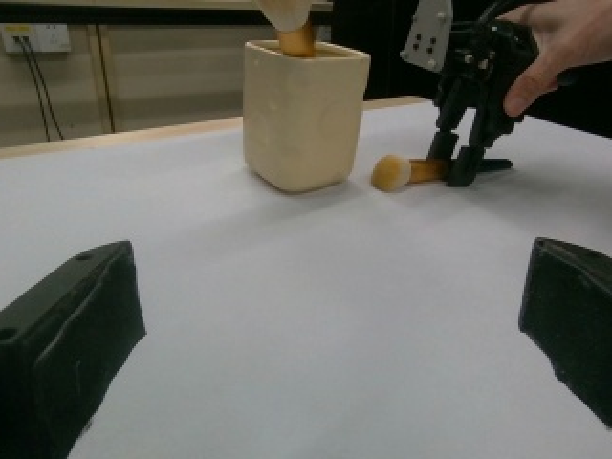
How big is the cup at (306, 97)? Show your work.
True size ≈ 12.3 cm
Opposite edges: (306, 27), (306, 190)
Size in the image = 190 − 27 = 163 px
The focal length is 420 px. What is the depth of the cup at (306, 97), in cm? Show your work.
Depth = focal length × true size / size in the image = 420 × 12.3 / 163 = 31.7 cm
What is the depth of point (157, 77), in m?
1.463
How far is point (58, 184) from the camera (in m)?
0.342
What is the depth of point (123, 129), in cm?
148.5
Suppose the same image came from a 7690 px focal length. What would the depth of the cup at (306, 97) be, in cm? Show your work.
Depth = focal length × true size / size in the image = 7690 × 12.3 / 163 = 580.3 cm
